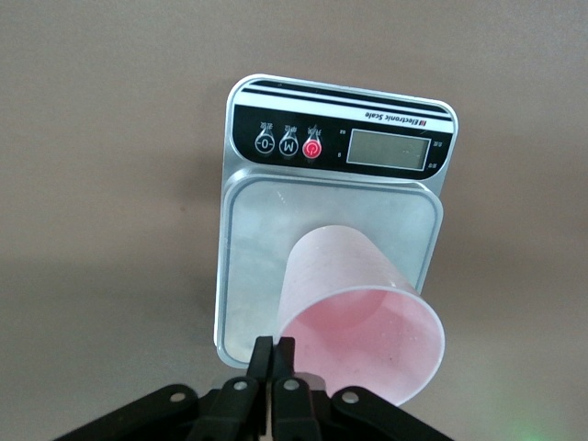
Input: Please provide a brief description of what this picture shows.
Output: A black gripper is positioned beside a pink cup and a silver electronic scale on a plain brownish surface.
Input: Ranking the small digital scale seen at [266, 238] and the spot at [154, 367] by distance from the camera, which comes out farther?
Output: spot at [154, 367]
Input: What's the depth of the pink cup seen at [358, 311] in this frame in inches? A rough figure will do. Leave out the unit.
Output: 9
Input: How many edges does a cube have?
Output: Twelve edges.
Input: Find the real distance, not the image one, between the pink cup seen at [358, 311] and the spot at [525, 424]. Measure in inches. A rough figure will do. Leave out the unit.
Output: 13
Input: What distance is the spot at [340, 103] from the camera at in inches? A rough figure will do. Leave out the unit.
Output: 8
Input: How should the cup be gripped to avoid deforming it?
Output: Gently, with light, even pressure.
